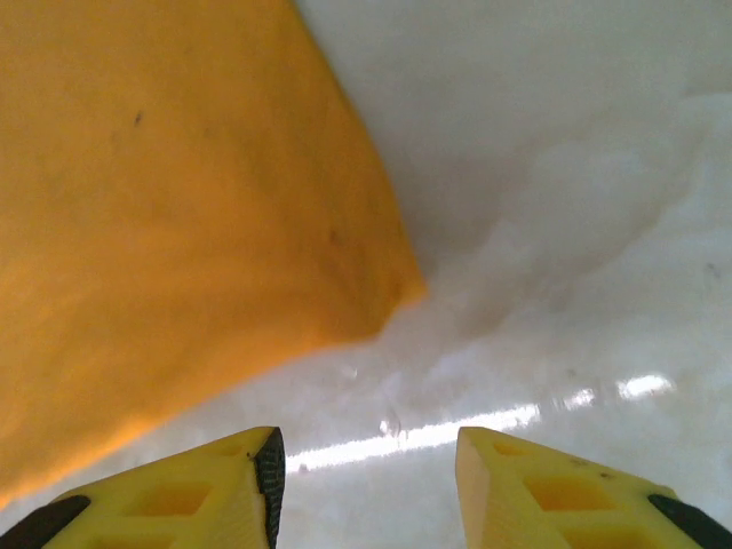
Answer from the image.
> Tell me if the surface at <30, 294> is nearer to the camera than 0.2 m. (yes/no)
Yes.
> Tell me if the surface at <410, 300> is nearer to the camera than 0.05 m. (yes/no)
No.
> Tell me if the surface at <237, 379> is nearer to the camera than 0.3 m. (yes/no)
Yes.
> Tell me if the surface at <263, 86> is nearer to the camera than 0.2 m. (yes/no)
Yes.
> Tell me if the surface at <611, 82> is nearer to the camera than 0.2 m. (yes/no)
Yes.
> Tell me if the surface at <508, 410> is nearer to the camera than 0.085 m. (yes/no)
No.
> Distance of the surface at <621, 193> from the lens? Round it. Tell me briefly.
About 0.10 m from the camera.
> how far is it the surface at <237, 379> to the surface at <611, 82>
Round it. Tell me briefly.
About 0.12 m.
